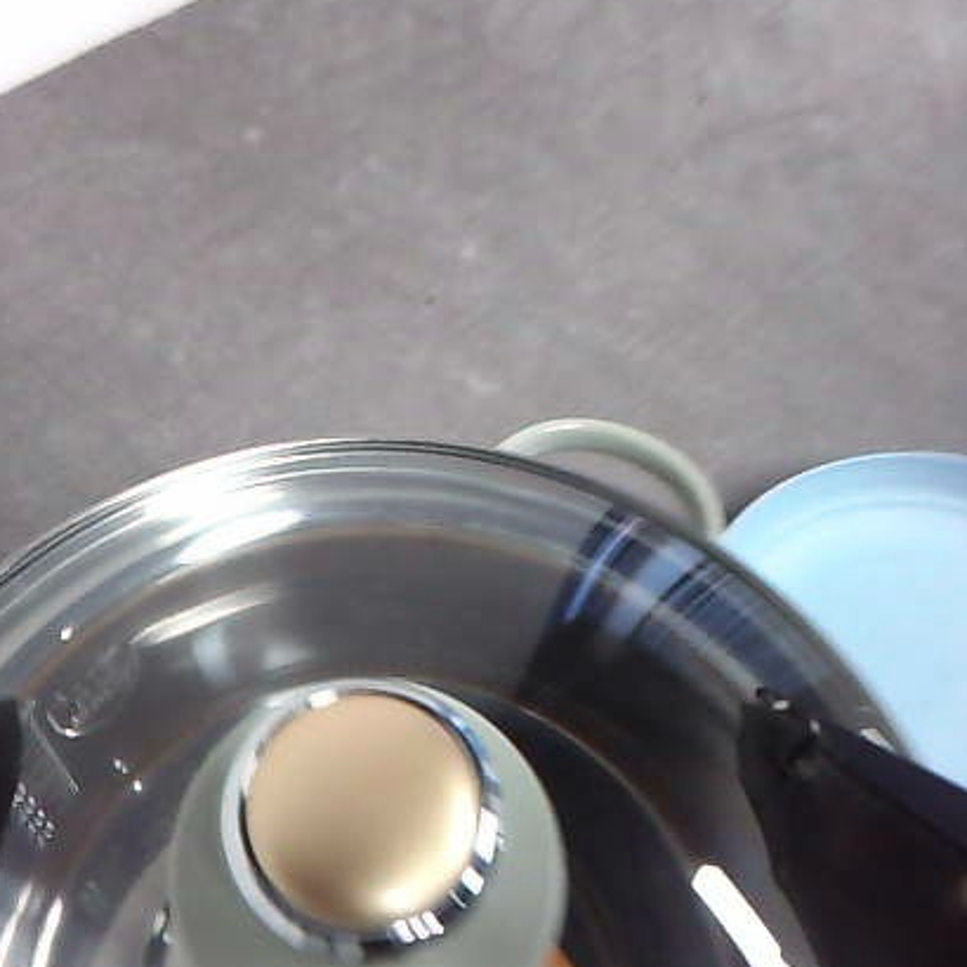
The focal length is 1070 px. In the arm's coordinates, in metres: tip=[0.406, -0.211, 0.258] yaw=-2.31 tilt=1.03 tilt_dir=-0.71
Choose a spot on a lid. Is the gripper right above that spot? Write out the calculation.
Lid: at (479, 604)
Where the gripper would land: (399, 871)
Gap right in the picture ≈ 0.021 m
Gap up in the picture ≈ 0.106 m
Picture right, in the arm's axes = (cos(yaw), sin(yaw)) = (cos(-2.31), sin(-2.31)) = (-0.674, -0.739)
Picture up, in the arm's axes = (-sin(yaw), cos(yaw)) = (0.739, -0.674)
Move = gap right * picture right + gap up * picture up = 0.021 * (-0.674, -0.739) + 0.106 * (0.739, -0.674) = (0.064, -0.087) m
Target = tip + move = (0.406, -0.211) + (0.064, -0.087) = (0.470, -0.298) m
Length of the move = sqrt(0.064^2 + (-0.087)^2) = 0.108 m
Lined up (within 0.02 m)? 0.108 >= 0.02, so no
